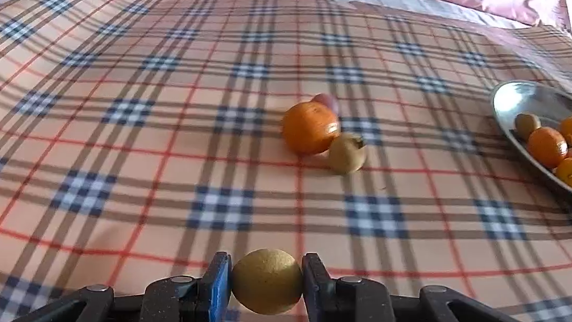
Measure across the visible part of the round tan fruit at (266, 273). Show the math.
Real span ≈ 2.4 cm
Edge pixels: (266, 248), (266, 314)
Span in the image = 314 − 248 = 66 px
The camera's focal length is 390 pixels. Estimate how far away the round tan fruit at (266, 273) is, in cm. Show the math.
Depth = focal length × real span / span in the image = 390 × 2.4 / 66 = 14.2 cm
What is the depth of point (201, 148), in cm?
29.5
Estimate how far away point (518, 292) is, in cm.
19.0
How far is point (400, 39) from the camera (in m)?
0.490
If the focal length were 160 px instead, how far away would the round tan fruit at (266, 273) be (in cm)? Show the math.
Depth = focal length × real span / span in the image = 160 × 2.4 / 66 = 5.8 cm
